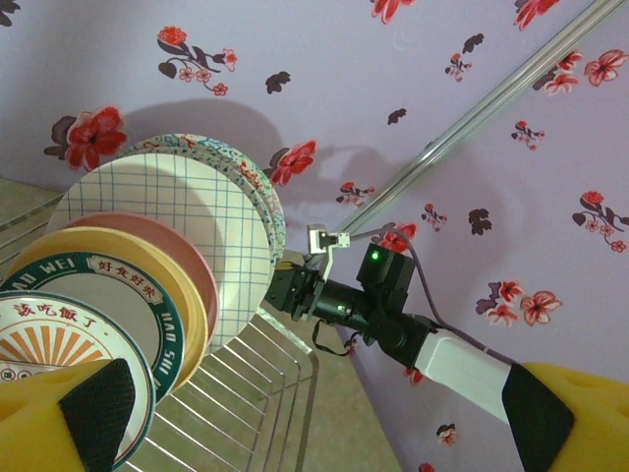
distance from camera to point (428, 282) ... 83.4 cm
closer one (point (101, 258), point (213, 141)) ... Point (101, 258)
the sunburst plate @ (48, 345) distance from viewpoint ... 31.7 cm
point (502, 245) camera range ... 75.9 cm
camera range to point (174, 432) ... 47.2 cm
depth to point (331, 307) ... 51.0 cm
